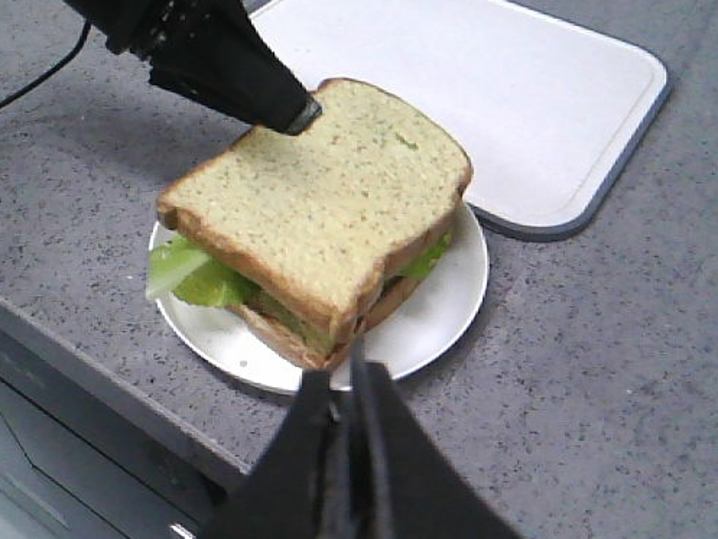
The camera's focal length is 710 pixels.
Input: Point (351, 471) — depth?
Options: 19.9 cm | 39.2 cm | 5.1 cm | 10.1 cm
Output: 10.1 cm
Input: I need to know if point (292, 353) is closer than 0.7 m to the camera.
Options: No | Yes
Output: Yes
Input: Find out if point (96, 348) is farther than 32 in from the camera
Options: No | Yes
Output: No
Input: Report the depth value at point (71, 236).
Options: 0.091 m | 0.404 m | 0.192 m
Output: 0.404 m
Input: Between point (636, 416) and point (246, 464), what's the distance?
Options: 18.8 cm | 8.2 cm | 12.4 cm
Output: 18.8 cm
